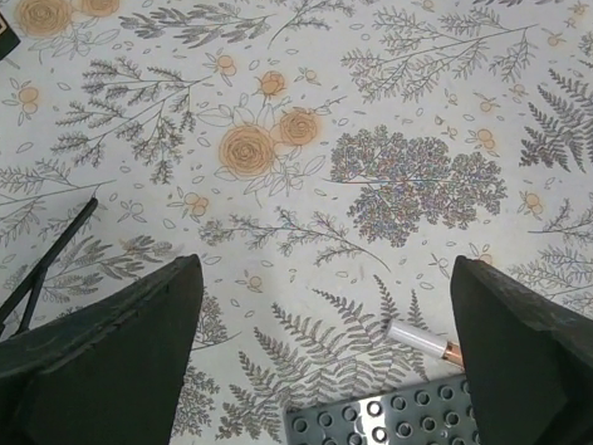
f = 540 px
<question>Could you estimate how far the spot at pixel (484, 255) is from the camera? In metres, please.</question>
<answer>0.381 metres from the camera.</answer>
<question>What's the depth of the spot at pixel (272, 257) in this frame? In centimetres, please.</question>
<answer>Roughly 37.1 centimetres.</answer>
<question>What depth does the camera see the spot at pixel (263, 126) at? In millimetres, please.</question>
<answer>About 392 millimetres from the camera.</answer>
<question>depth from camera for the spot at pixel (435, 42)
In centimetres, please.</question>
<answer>Somewhere near 41.6 centimetres.</answer>
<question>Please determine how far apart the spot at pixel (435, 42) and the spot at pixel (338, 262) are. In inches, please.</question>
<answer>7.6 inches</answer>
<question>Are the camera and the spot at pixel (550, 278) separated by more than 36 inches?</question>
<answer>No.</answer>
